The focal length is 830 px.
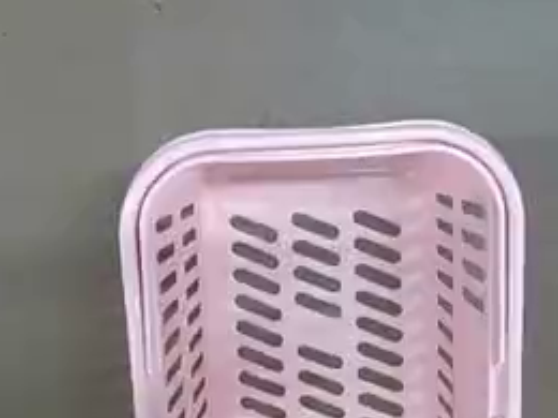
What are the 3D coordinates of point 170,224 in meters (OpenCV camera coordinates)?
(-0.062, 0.009, 0.473)

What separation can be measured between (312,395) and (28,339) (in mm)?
202

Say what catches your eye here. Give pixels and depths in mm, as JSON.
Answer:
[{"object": "pink basket", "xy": [322, 376], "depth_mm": 570}]

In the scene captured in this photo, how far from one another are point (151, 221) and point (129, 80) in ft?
0.534

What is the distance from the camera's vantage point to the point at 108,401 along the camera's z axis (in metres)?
0.575

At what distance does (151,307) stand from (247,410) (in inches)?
7.16

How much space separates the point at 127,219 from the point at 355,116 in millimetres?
199

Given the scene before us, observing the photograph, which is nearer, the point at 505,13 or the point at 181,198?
the point at 181,198

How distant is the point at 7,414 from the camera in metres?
0.578

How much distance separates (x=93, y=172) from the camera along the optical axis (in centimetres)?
56.1

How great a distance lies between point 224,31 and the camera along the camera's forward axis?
550 mm

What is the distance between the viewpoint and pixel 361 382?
57.0 cm

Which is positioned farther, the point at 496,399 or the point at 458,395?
the point at 458,395

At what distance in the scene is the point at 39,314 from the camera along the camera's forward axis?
57.0cm

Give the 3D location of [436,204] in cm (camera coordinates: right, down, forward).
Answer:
(10.0, -0.1, 53.2)

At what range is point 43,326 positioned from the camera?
1.874 ft

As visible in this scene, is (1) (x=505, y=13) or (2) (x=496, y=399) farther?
(1) (x=505, y=13)

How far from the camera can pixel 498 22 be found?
0.546 metres
